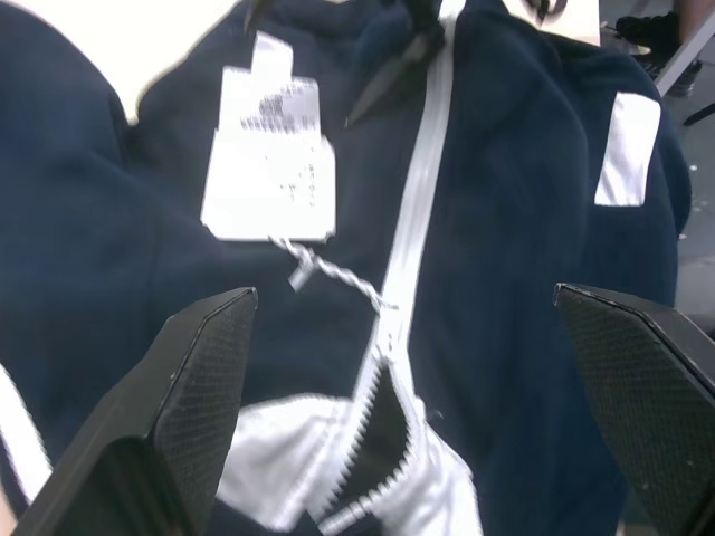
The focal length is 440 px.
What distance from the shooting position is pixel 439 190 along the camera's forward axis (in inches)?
9.39

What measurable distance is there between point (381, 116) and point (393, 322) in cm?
12.7

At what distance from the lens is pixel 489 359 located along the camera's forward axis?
7.60 inches

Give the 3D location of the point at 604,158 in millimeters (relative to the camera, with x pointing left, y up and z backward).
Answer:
(-145, 66, -255)

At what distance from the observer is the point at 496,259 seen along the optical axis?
0.723ft

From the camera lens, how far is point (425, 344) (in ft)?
0.650

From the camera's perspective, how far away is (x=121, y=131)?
23.1cm

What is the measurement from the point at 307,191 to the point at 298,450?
0.410 ft

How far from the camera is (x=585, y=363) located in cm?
9.0

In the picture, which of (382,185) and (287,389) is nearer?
(287,389)

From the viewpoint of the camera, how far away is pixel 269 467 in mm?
166

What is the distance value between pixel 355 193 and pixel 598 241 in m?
0.131

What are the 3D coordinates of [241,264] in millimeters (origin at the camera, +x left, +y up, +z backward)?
(52, 3, -197)

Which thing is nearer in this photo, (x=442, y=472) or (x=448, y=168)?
(x=442, y=472)

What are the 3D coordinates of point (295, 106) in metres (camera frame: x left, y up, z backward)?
(0.036, 0.095, -0.254)

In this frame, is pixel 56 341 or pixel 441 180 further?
pixel 441 180

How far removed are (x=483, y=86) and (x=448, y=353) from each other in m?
0.167

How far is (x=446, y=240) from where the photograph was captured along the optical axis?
225 mm

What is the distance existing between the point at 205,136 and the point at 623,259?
230 millimetres

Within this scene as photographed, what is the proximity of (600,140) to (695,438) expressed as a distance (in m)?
0.244

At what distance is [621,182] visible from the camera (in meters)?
0.248
